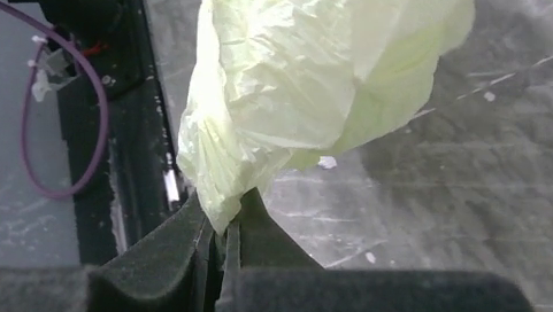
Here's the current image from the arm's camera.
Is it the case that the point at x=501, y=92 lies farther from the camera than the point at x=74, y=184? True or false?

False.

Which is nearest the camera out of the point at x=312, y=87 and the point at x=114, y=143?

The point at x=312, y=87.

Report the depth value at the point at x=13, y=305.

3.2 cm.

Which of these two is further from the camera: the point at x=385, y=219, the point at x=181, y=62?

The point at x=181, y=62.

Not the pixel distance, the real one: how far is the point at x=501, y=92 from the point at x=181, y=62?

29.0 cm.

How far apart, point to point, are the point at x=385, y=219 and the point at x=74, y=184?

31.2 cm.

Straight-line distance, the point at x=312, y=87 to the point at x=13, y=305?

9.8 cm.

